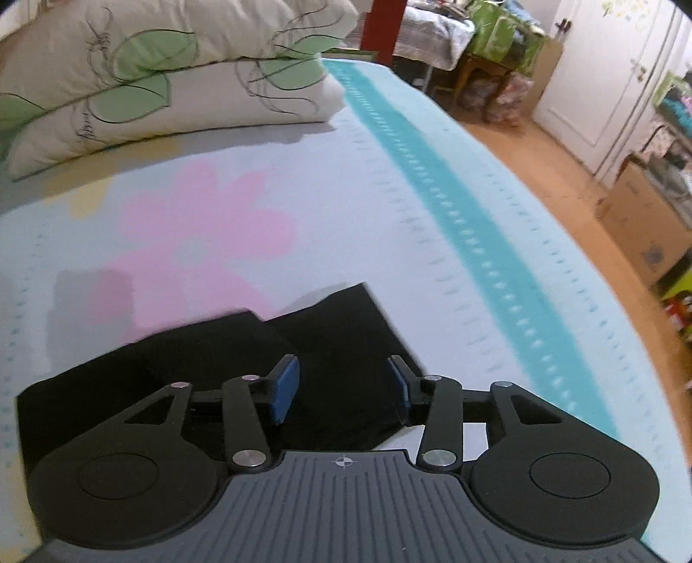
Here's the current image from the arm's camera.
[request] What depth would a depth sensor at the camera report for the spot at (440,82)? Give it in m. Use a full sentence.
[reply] The depth of the spot at (440,82) is 1.527 meters.
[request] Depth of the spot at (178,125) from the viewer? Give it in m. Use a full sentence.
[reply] As far as I can tell, the spot at (178,125) is 0.384 meters from the camera.
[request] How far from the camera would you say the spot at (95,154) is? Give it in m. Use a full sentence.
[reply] The distance from the camera to the spot at (95,154) comes out to 0.360 meters.
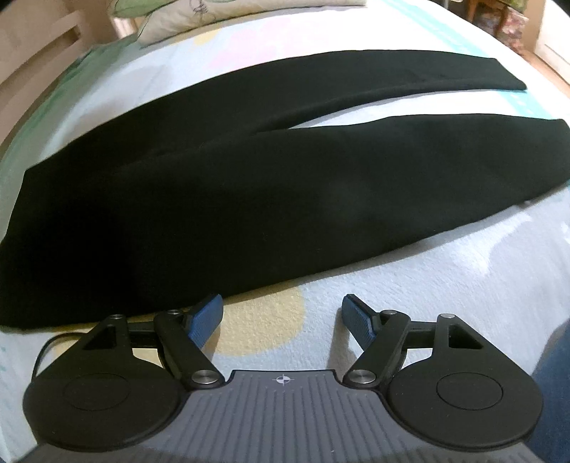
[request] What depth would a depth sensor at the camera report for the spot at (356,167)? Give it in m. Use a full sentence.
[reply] The depth of the spot at (356,167) is 0.166 meters.
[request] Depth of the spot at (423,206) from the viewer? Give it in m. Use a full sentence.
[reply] As far as I can tell, the spot at (423,206) is 0.157 meters from the camera.
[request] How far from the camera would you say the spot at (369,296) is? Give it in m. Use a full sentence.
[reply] The distance from the camera to the spot at (369,296) comes out to 0.148 meters.
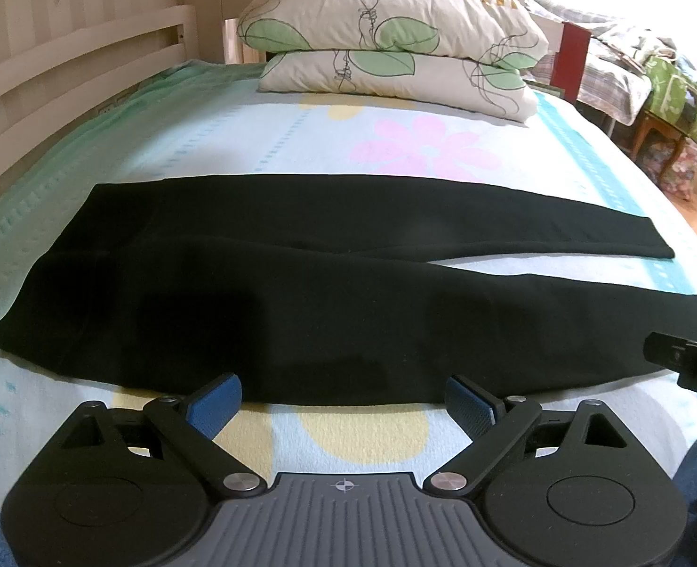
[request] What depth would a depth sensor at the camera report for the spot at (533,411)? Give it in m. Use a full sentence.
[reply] The depth of the spot at (533,411) is 0.084 meters.
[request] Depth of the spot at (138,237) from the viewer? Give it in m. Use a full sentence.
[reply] As far as I can tell, the spot at (138,237) is 0.283 meters from the camera.
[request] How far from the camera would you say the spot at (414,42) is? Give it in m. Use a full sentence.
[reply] The distance from the camera to the spot at (414,42) comes out to 0.528 meters.
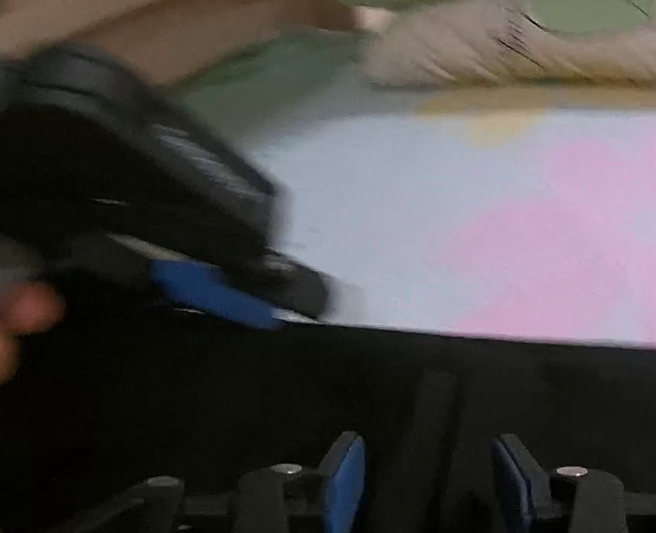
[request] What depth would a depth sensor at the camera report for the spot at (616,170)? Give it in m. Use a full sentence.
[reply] The depth of the spot at (616,170) is 0.354 meters.
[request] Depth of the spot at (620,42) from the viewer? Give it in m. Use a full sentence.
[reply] As far as I can tell, the spot at (620,42) is 0.449 meters from the camera.
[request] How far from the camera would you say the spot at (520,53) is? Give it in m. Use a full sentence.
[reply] The distance from the camera to the spot at (520,53) comes out to 0.518 meters.
